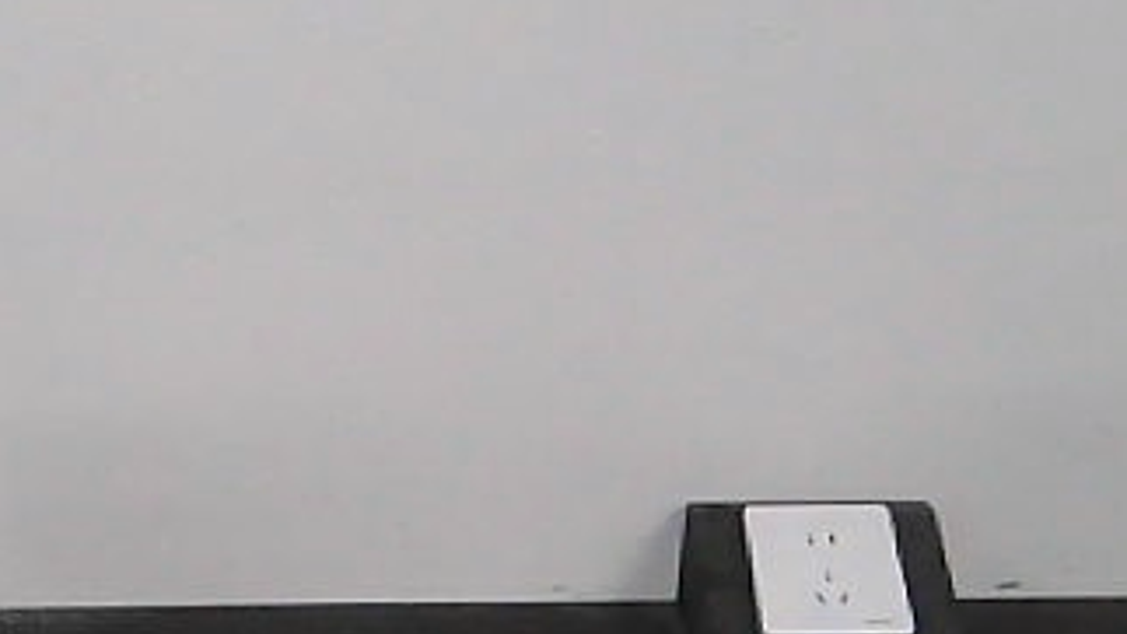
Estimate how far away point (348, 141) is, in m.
0.938
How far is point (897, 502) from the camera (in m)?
1.018
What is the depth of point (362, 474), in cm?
102.1
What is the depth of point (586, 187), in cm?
94.9
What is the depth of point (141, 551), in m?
1.040
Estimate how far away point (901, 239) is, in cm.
96.7
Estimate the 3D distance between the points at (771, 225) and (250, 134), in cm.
29.3
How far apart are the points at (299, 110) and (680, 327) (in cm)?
24.8
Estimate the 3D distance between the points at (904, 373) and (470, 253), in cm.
26.4
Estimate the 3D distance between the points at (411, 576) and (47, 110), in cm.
34.7
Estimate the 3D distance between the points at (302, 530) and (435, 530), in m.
0.080
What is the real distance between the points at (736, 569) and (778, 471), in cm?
7.3
